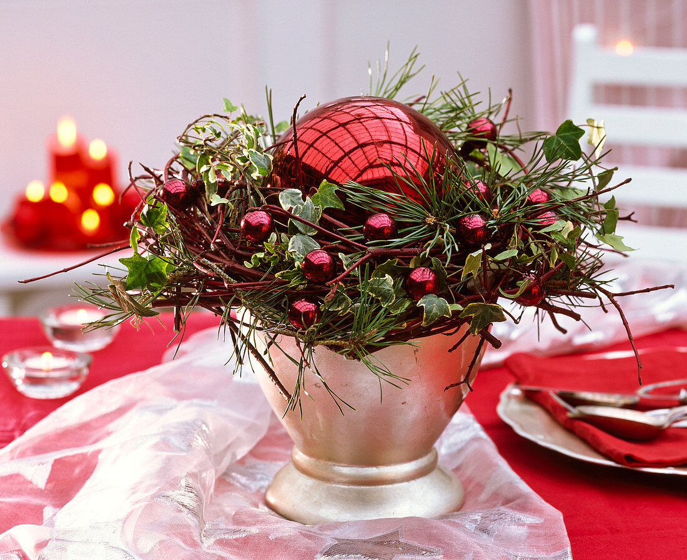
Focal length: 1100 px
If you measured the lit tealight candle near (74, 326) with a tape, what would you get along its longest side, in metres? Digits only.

0.071

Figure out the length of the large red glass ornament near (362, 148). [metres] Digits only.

0.109

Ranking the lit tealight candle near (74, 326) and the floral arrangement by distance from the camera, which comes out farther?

lit tealight candle

